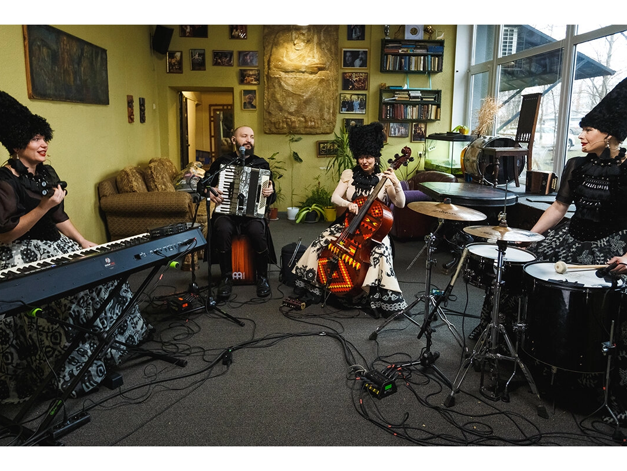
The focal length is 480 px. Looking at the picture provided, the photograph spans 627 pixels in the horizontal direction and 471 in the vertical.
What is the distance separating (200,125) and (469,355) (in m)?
8.94

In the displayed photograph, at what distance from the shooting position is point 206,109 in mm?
10526

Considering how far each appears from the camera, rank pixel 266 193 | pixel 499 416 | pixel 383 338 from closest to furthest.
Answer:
pixel 499 416, pixel 383 338, pixel 266 193

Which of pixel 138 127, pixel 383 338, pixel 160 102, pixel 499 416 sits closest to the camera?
pixel 499 416

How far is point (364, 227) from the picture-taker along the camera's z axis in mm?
3270

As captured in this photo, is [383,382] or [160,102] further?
[160,102]

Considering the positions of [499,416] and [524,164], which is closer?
[499,416]

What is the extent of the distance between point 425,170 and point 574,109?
2393 millimetres

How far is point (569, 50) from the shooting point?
187 inches

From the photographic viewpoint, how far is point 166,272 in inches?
178

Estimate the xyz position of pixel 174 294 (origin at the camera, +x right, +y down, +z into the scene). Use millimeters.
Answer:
(-1094, 467, 3791)

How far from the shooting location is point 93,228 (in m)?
4.47

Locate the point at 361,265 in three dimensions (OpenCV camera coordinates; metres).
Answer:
(0.33, 0.21, 3.37)

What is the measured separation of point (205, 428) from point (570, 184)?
2.27 meters

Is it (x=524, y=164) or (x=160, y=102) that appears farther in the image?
(x=160, y=102)

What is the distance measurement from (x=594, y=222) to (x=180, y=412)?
2.28 metres

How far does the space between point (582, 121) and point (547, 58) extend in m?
3.18

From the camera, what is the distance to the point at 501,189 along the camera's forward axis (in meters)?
4.39

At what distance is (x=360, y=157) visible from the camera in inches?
139

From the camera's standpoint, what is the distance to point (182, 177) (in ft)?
19.1

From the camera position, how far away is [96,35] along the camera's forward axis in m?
4.78

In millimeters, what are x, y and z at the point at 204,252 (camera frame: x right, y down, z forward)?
(-1063, 162, 4694)

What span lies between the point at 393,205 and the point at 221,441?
152 inches
